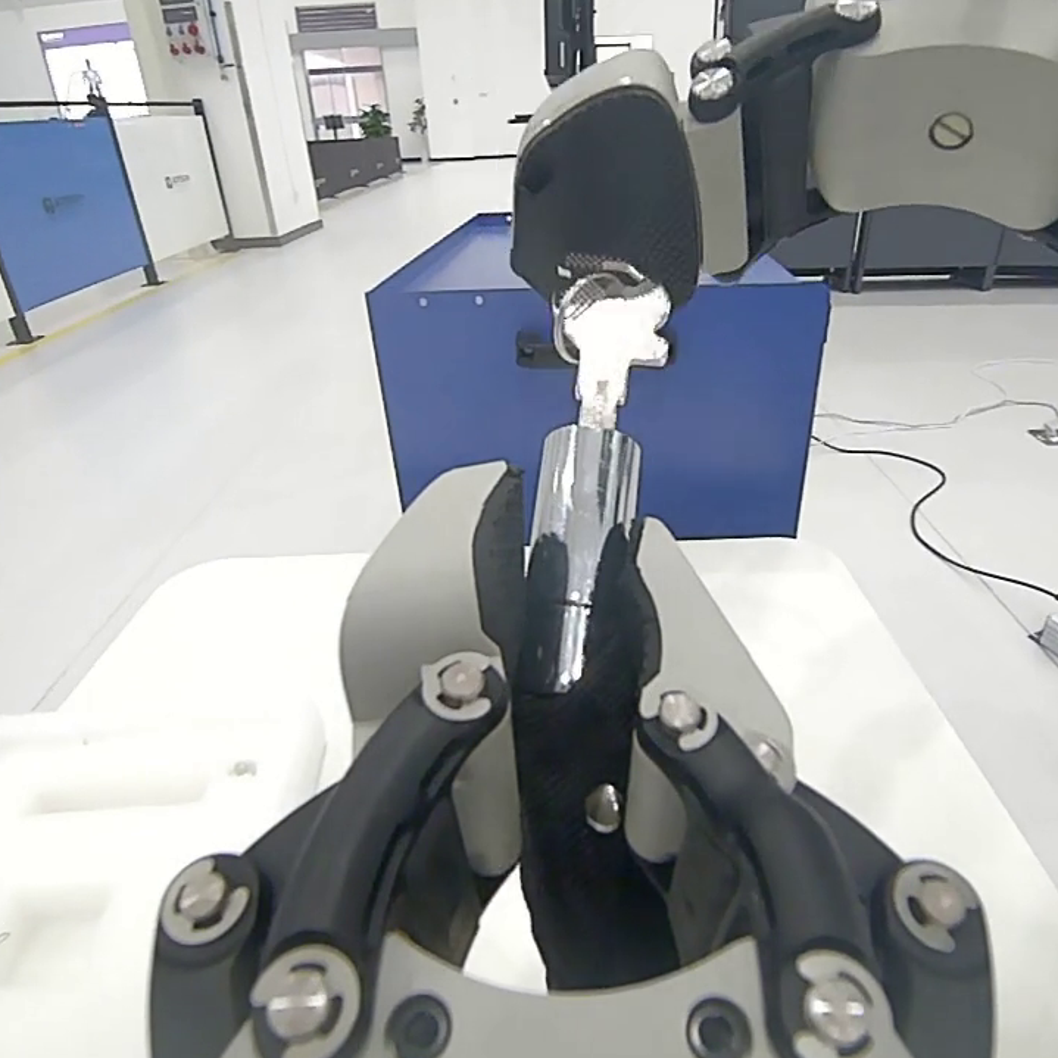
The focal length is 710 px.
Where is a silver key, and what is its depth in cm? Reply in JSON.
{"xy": [612, 315], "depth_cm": 14.6}
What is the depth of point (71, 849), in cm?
34.5
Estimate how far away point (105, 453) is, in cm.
238.1
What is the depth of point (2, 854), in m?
0.34
